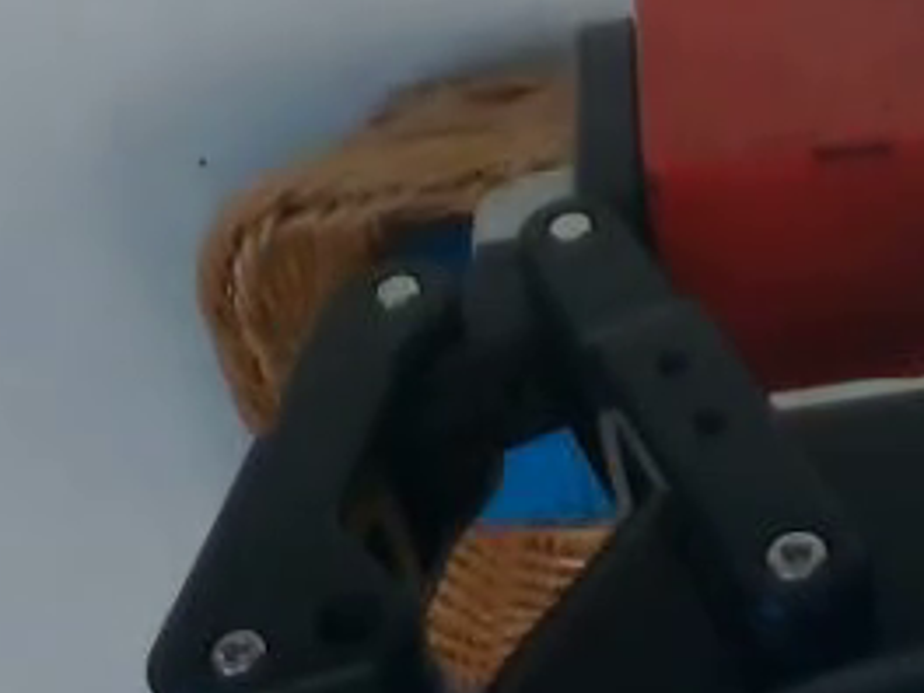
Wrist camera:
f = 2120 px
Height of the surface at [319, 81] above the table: 0 cm
